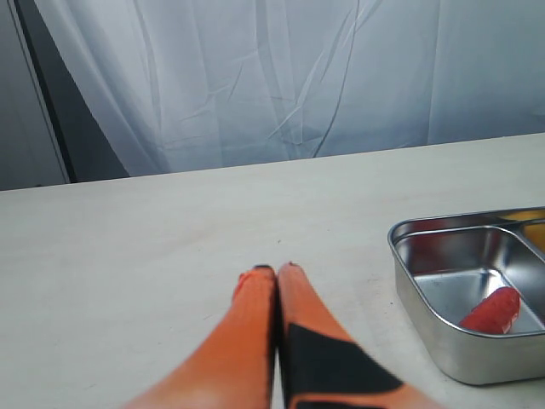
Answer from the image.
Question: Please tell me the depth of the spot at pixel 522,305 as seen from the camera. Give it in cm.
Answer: 38.6 cm.

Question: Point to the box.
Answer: 426,319

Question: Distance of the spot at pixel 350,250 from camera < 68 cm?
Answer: yes

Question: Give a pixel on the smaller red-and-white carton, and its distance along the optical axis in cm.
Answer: The camera can't see the smaller red-and-white carton from here.

